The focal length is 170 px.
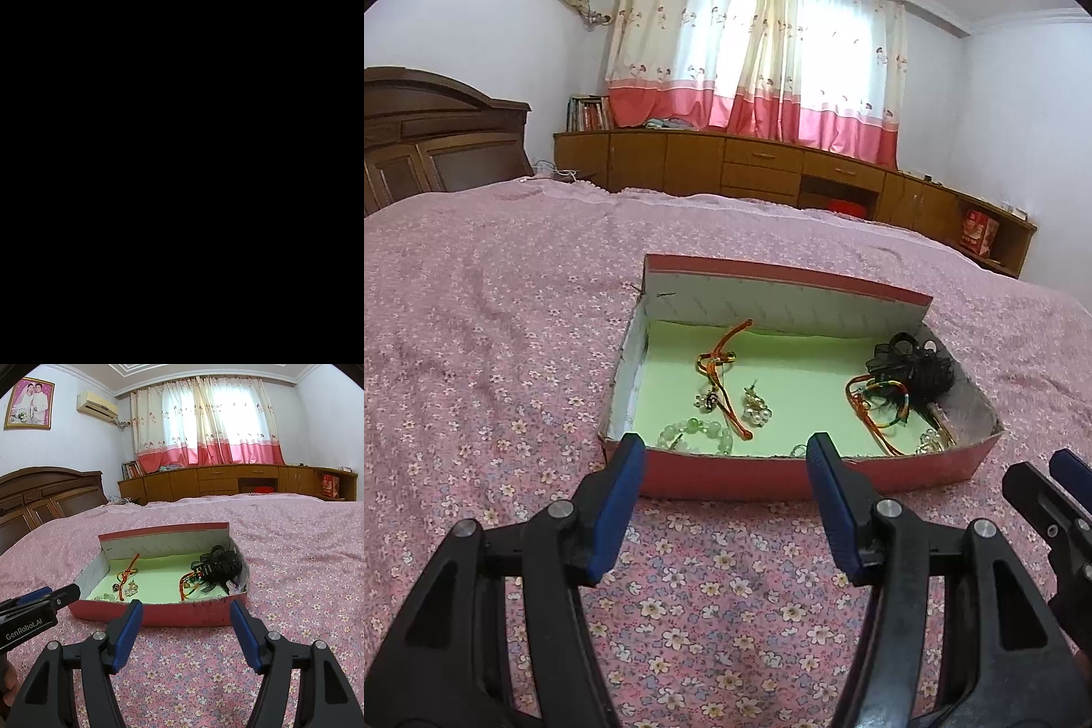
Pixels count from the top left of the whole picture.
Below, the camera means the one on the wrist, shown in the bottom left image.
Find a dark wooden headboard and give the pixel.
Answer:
(31,496)

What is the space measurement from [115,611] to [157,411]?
9.450 feet

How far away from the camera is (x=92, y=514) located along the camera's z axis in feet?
3.433

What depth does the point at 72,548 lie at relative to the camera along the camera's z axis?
54.7 centimetres

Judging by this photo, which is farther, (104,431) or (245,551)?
(104,431)

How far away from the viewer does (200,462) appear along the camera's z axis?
225.6 cm

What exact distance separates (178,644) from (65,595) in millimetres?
141

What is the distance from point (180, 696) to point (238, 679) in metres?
0.060

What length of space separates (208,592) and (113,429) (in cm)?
291.7

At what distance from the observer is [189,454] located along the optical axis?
225.5cm

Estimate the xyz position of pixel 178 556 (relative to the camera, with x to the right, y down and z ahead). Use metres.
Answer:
(-0.008, 0.020, 0.345)

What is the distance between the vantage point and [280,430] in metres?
1.783

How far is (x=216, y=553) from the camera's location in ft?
1.003

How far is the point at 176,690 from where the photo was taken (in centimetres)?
12.6

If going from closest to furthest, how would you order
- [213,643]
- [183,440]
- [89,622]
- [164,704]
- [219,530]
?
[164,704] → [213,643] → [89,622] → [219,530] → [183,440]

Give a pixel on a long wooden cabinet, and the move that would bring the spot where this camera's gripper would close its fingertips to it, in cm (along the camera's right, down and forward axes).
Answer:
[226, 481], offset (56.3, -86.9, 190.3)

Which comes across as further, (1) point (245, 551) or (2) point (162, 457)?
(2) point (162, 457)

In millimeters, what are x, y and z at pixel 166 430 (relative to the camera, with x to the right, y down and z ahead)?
(-242, -1723, 2132)

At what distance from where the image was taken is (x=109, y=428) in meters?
2.028
